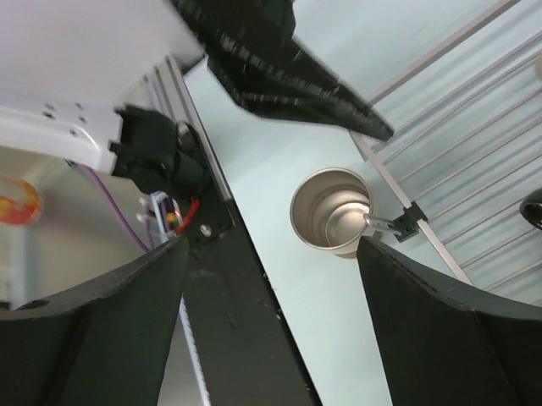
[INFO] TCP to the dish rack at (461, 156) along tool axis: 170 mm
[INFO] lateral correction for the dish rack: right
